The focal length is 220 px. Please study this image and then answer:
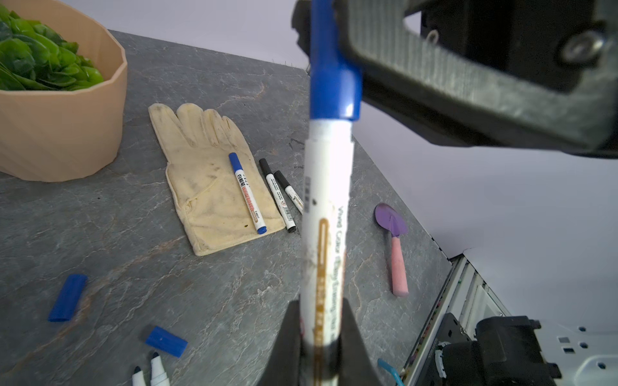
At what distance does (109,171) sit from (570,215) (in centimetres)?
79.6

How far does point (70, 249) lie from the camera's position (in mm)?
211

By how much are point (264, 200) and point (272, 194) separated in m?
0.02

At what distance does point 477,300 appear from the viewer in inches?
20.02

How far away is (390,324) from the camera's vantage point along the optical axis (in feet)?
1.15

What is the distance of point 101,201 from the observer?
0.800 ft

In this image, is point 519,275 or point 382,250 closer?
point 382,250

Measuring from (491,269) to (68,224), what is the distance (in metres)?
0.80

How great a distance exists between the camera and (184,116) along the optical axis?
35.3 centimetres

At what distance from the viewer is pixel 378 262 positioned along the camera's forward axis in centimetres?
41.0

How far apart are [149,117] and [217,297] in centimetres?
27.5

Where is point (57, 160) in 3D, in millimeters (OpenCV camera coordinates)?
(-243, -26, 206)

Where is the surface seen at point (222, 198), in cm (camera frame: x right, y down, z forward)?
(-13.2, 1.2, 31.6)

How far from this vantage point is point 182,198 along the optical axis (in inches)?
11.00

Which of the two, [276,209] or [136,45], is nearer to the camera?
[276,209]

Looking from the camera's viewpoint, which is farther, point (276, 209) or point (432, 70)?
point (276, 209)

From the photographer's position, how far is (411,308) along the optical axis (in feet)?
1.28

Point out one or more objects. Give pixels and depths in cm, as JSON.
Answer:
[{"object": "blue-capped pen", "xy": [247, 193], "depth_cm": 32.6}]
